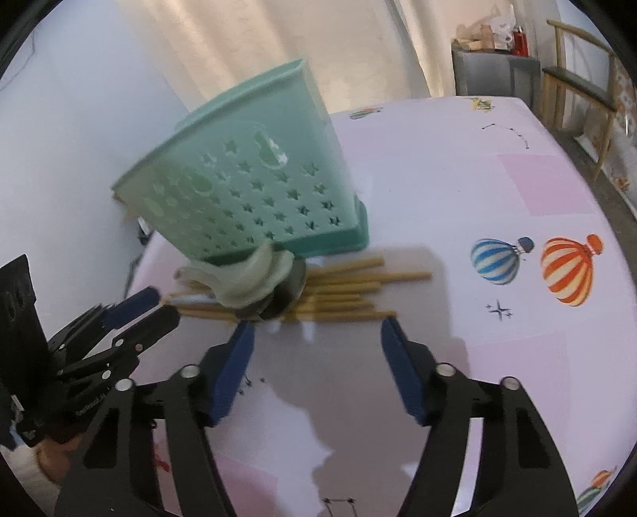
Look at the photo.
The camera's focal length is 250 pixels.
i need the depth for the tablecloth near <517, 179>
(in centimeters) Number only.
17.8
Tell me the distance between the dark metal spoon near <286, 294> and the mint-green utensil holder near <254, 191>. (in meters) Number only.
0.077
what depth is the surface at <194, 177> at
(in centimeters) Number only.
15.7
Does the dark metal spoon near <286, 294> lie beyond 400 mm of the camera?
no
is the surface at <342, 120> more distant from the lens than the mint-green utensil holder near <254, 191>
yes
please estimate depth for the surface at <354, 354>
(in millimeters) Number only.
157
